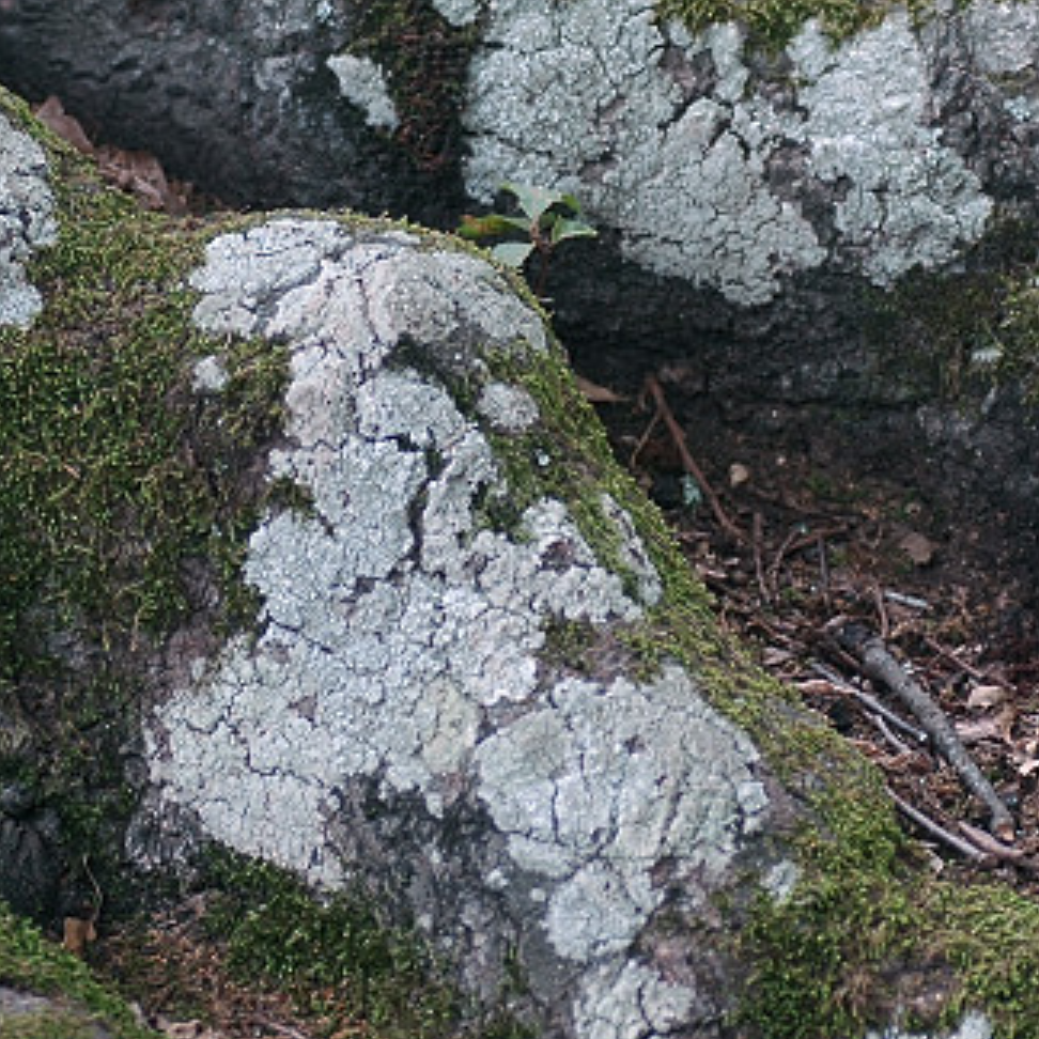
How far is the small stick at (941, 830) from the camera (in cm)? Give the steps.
Edges: (886, 794), (1001, 862)
True size ≈ 17.9 cm
Size in pixels = √((1001 - 886)² + (862 - 794)²) = 134 px
Focal length ≈ 2230 px
Distance from the camera = focal length · true size / size in pixels = 2230 · 17.9 / 134 = 297.9 cm
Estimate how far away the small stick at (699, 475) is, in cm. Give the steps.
Edges: (647, 380), (773, 592)
True size ≈ 40.9 cm
Size in pixels = √((773 - 647)² + (592 - 380)²) = 247 px
Distance from the camera = focal length · true size / size in pixels = 2230 · 40.9 / 247 = 369.3 cm
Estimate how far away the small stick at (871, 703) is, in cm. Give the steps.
Edges: (817, 668), (921, 745)
True size ≈ 19.1 cm
Size in pixels = √((921 - 817)² + (745 - 668)²) = 129 px
Distance from the camera = focal length · true size / size in pixels = 2230 · 19.1 / 129 = 330.2 cm
